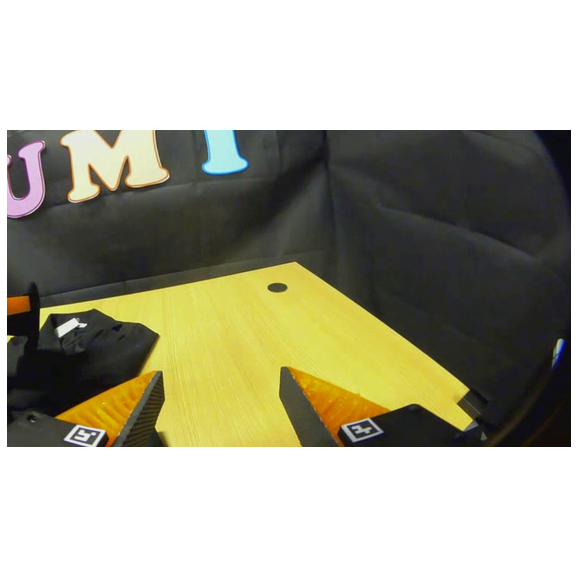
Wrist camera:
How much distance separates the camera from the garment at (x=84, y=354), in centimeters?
34.5 cm
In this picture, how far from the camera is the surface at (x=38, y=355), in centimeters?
29.0 cm
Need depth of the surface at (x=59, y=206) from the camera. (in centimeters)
51.1 cm
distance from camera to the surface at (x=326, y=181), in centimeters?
96.8 cm
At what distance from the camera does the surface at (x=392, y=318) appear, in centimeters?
94.2 cm
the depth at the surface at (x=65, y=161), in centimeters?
45.5 cm
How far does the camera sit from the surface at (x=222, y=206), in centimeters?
80.6 cm
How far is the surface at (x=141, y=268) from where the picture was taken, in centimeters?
75.9 cm
